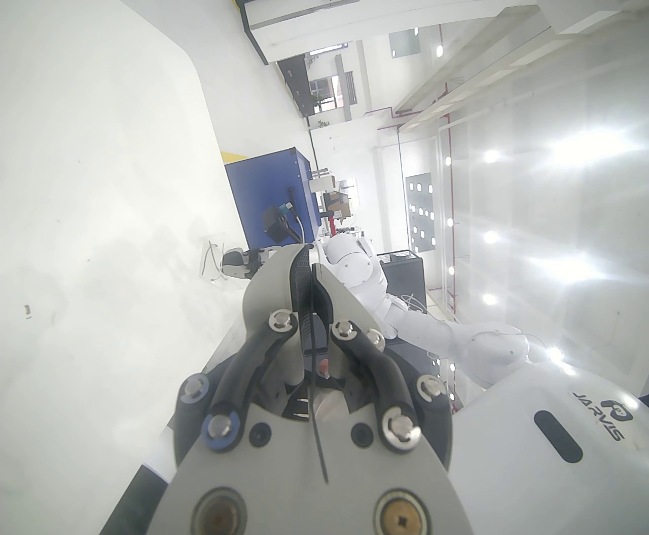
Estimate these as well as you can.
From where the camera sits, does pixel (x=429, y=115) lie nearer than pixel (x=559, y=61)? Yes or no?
no
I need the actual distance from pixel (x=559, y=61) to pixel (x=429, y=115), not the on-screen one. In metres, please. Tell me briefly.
About 2.94 m apart.
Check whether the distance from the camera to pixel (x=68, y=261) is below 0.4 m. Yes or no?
yes
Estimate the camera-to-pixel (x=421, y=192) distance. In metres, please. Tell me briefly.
About 6.44 m from the camera.
